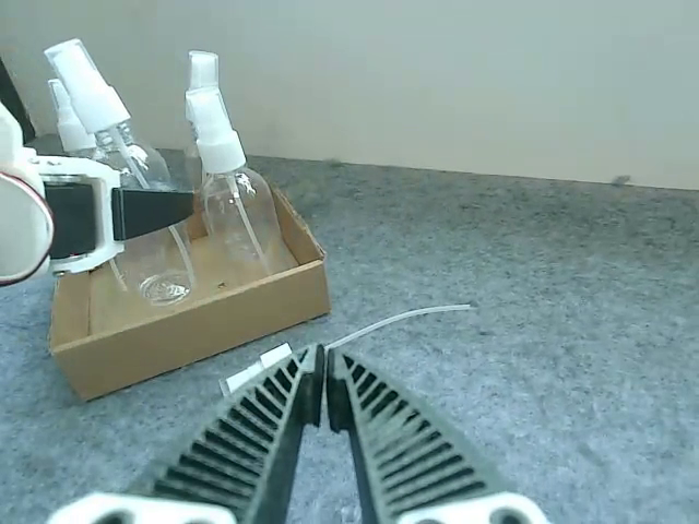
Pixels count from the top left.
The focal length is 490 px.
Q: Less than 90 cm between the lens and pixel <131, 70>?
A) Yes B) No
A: A
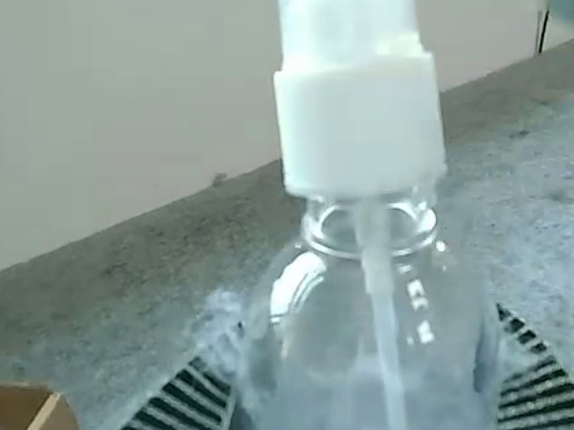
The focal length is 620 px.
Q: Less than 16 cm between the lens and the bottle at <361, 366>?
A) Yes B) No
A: A
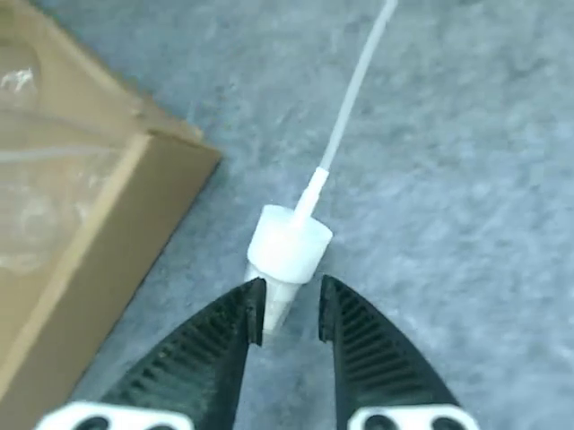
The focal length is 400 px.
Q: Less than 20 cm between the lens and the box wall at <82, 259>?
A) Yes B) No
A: A
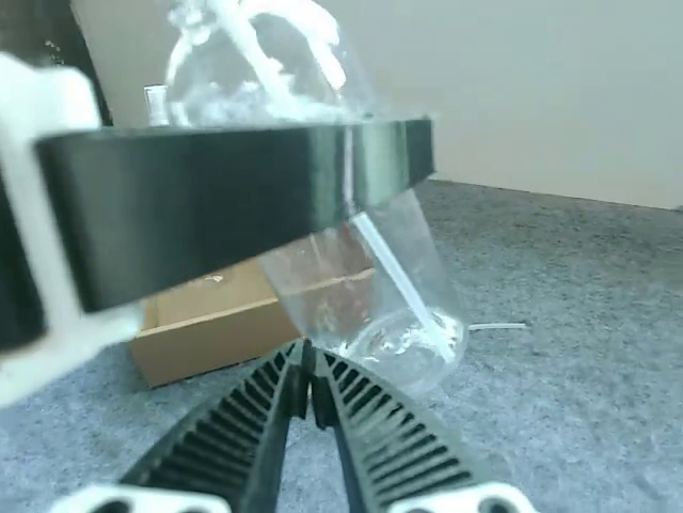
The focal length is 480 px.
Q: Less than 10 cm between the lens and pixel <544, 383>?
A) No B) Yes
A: A
